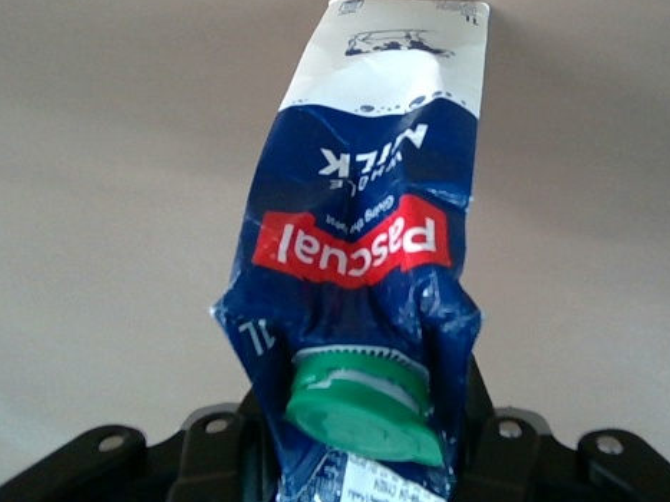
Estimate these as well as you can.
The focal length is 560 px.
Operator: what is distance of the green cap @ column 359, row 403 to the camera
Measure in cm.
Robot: 11.2
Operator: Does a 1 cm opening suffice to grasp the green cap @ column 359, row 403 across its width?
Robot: No
